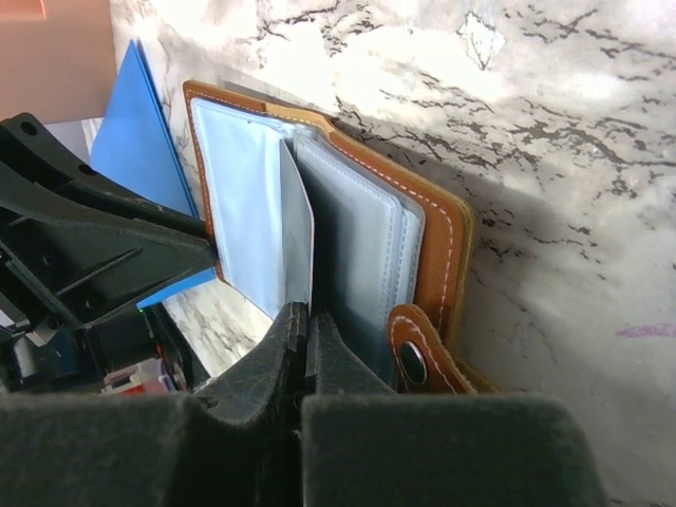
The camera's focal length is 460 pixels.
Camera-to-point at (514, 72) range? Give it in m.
0.092

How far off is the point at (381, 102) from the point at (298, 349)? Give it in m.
0.069

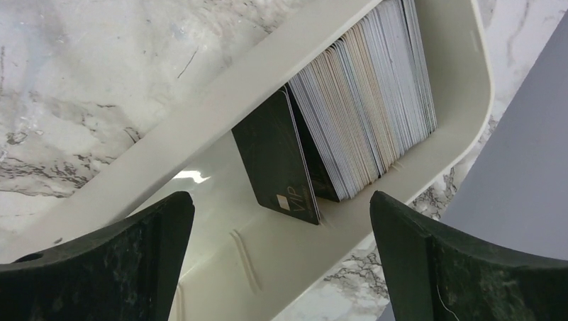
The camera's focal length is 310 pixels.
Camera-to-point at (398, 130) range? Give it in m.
0.171

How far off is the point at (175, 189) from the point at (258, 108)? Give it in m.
0.082

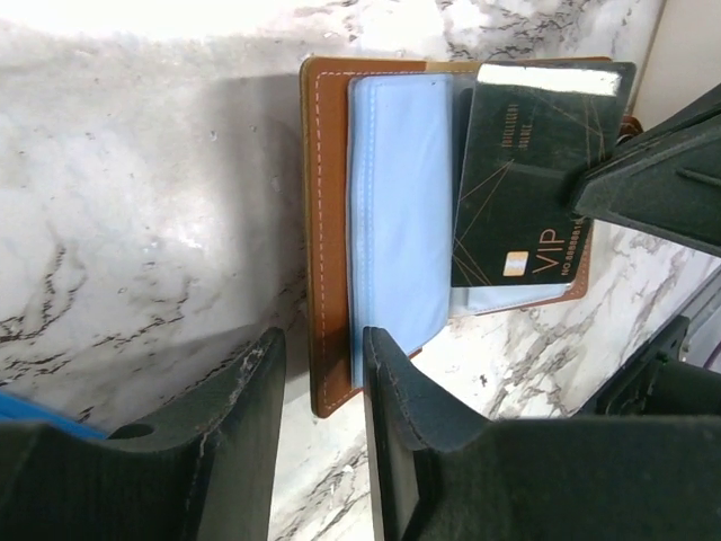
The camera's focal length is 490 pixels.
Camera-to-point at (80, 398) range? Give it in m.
0.119

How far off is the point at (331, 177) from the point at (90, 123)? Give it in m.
0.058

